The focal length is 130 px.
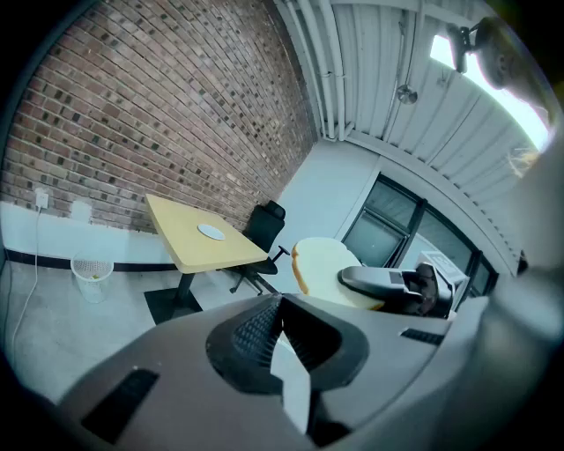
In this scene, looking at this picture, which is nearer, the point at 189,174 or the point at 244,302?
the point at 244,302

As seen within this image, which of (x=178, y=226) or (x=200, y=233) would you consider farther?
(x=200, y=233)

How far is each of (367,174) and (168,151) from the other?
2.497 m

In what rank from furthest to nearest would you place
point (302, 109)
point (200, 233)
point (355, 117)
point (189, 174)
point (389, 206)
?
point (389, 206) > point (355, 117) > point (302, 109) > point (189, 174) > point (200, 233)

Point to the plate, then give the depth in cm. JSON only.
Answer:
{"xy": [212, 231], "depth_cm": 71.1}

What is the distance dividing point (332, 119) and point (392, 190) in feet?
5.532

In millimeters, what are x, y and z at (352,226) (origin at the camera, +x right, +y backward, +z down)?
(1206, -2109, 12)

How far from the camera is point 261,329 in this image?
7.5 centimetres

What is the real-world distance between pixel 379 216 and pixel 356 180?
76.2 cm

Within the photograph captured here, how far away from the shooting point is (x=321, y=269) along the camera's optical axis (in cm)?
17.1

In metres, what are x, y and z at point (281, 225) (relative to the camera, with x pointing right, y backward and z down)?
(-0.009, -2.042, -0.016)

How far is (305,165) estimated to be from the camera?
2225mm

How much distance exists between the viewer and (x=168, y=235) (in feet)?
1.373

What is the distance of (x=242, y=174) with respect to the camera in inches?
54.26

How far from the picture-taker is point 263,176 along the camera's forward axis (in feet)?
5.417

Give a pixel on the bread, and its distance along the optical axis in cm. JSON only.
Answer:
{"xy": [321, 268], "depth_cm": 17.3}

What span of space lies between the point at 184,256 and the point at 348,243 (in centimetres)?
227.2

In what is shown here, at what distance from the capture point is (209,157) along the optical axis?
0.969 m

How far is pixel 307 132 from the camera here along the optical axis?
183.9 cm
